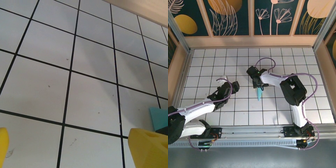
<question>Measured only along the gripper's pointing direction, how far away from the fingertips is the paper at pixel (161, 117)?
1) 10.0 centimeters 2) 14.4 centimeters</question>
<answer>2) 14.4 centimeters</answer>
<question>How far left or right should I steer the arm to line up with the paper at pixel (161, 117)?
1) right: 18.4 centimeters 2) left: 18.4 centimeters</question>
<answer>1) right: 18.4 centimeters</answer>
